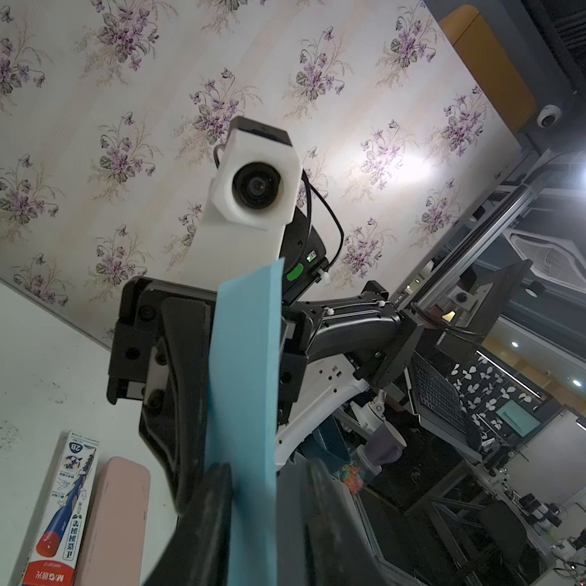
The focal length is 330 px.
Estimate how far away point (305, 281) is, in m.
0.266
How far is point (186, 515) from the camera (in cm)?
7.4
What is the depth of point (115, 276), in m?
0.771
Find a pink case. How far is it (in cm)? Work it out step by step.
Pixel: (113, 542)
Opposite edges: (88, 520), (145, 526)
Size in the image = sqrt((145 - 88)^2 + (526 - 520)^2) = 57 px
Real size ≈ 7.1 cm
Depth = focal length * real size / size in the image = 330 * 7.1 / 57 = 41.1 cm
